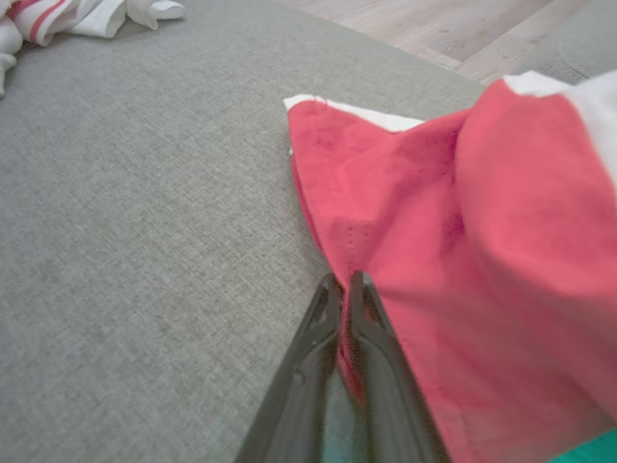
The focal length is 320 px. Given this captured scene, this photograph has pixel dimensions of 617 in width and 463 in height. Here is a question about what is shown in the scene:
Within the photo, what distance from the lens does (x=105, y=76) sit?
0.189 metres

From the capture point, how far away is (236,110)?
0.540 feet

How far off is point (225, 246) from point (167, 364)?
4.1cm

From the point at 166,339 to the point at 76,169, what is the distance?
0.093 meters

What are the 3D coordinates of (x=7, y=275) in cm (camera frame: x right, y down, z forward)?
(-10.2, 1.5, 11.3)

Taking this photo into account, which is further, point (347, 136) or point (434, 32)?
point (434, 32)

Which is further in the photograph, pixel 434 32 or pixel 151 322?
pixel 434 32

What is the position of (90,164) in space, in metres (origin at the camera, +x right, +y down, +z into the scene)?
(-0.091, -0.028, 0.144)

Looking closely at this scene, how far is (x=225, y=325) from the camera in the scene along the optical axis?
9.6 cm

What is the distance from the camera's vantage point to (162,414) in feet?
0.272

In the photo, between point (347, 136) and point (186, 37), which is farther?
point (186, 37)

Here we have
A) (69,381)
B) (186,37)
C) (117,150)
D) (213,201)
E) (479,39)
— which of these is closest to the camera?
(69,381)

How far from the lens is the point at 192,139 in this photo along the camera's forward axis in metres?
0.151

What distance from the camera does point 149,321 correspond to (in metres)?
0.099

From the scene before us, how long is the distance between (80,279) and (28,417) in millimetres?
42

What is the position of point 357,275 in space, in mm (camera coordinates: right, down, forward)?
(15, 14, 95)

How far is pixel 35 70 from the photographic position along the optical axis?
0.198 metres

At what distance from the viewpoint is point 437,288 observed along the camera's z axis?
91 millimetres

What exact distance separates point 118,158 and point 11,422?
10.1 cm

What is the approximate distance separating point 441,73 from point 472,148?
0.403 ft

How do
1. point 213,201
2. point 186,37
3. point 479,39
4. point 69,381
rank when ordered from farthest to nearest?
point 479,39
point 186,37
point 213,201
point 69,381

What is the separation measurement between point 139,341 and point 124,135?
102 millimetres

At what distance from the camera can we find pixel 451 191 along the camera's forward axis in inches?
4.44
